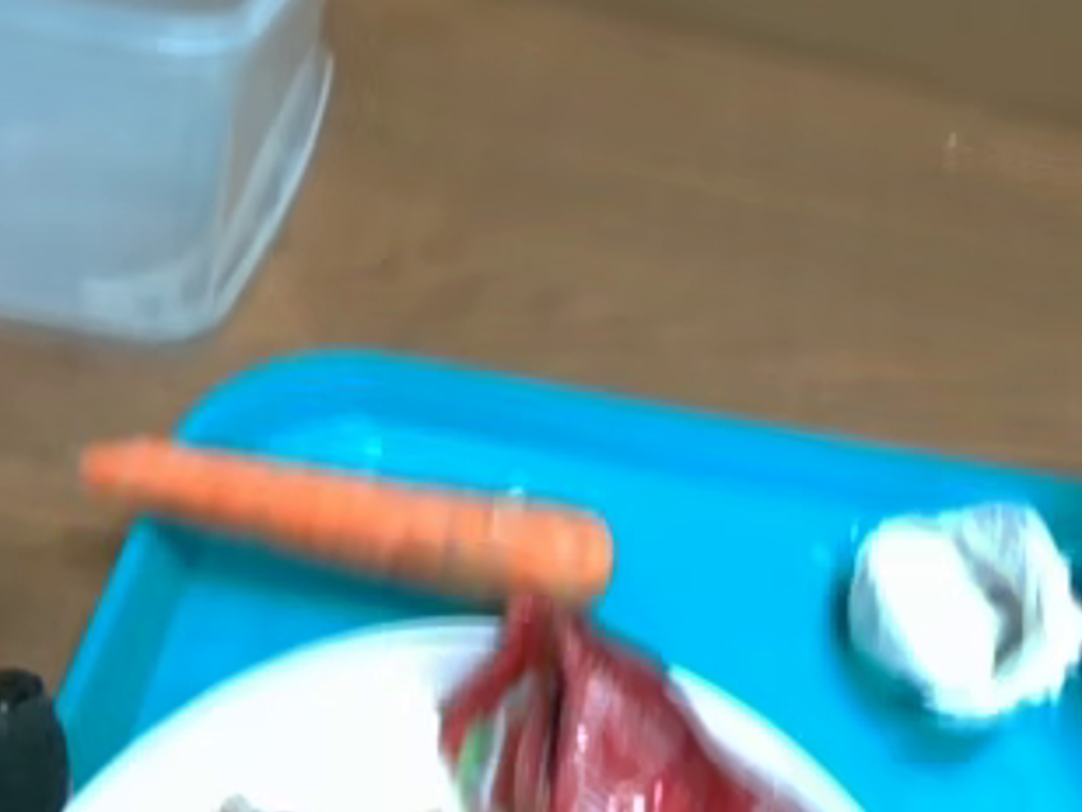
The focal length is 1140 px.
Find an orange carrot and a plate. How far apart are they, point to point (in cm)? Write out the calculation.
Orange carrot: at (460, 540), depth ~ 27.0 cm
Plate: at (306, 736), depth ~ 24.2 cm
Offset in the image plane ~ 4.7 cm
Depth offset = 27.0 - 24.2 = 2.8 cm
Straight-line distance = sqrt(offset in the image plane**2 + depth offset**2) = sqrt(4.7**2 + 2.8**2) = 5.5 cm
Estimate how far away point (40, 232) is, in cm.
32.3
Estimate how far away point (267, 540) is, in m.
0.266
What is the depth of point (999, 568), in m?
0.294
